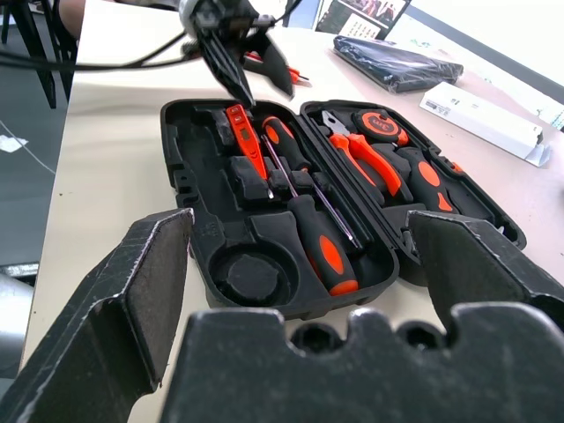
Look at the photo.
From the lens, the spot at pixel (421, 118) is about 21 inches away.
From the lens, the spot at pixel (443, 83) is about 24 inches away.
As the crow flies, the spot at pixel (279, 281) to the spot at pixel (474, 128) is 17 inches.
